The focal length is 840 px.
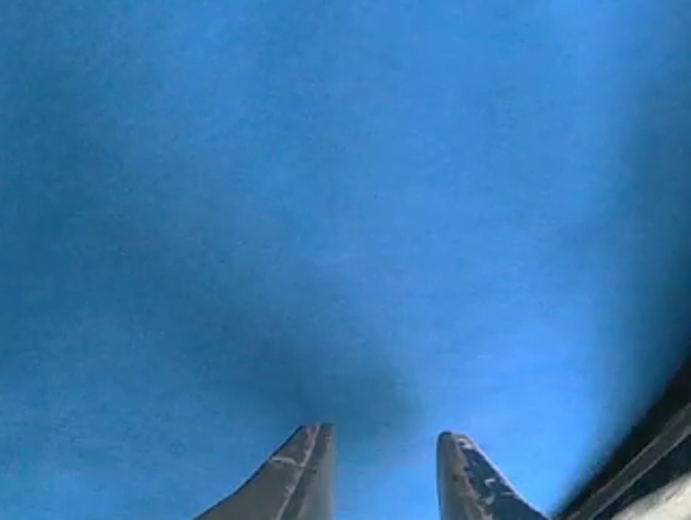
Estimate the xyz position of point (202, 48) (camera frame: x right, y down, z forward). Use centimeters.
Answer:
(-2.4, -3.5, 14.7)

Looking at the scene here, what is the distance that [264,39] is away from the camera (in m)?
0.149

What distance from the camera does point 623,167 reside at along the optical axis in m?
0.173

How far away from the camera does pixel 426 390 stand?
169 millimetres

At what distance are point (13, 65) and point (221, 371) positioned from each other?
0.063 m

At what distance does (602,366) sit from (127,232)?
0.334ft

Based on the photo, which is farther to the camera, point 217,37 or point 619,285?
point 619,285

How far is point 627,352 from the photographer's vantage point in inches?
7.03

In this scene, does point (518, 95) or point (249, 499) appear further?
point (518, 95)

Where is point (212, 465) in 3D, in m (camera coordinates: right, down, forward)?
(-0.026, 0.040, 0.162)

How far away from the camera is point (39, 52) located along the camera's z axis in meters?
0.140

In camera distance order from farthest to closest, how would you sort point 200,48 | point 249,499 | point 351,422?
point 351,422 → point 200,48 → point 249,499

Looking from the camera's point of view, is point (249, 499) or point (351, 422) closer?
point (249, 499)

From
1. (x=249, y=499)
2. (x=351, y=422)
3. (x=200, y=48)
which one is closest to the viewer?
(x=249, y=499)

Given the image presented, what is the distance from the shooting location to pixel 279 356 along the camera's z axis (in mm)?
161

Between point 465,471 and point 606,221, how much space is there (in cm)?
7.5

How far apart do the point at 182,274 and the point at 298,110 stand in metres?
0.036

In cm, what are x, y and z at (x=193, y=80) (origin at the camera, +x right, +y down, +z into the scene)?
(-2.6, -3.0, 14.7)

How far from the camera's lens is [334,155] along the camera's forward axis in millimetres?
156

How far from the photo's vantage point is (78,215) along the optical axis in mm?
147

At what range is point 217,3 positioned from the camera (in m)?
0.146

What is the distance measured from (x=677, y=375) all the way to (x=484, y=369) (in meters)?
0.048

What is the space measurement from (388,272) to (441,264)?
0.036 feet
